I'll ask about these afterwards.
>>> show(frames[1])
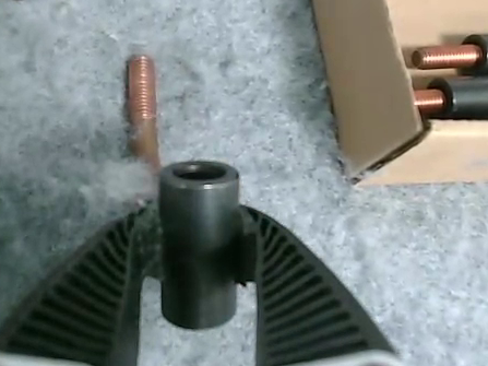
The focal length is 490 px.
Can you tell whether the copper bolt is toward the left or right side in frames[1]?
left
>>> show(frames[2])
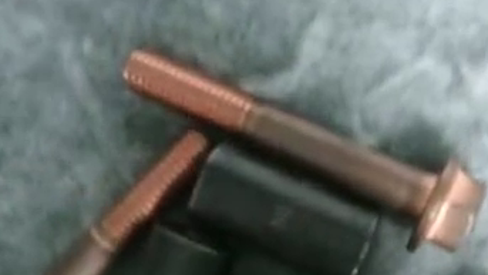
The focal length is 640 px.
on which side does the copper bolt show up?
right
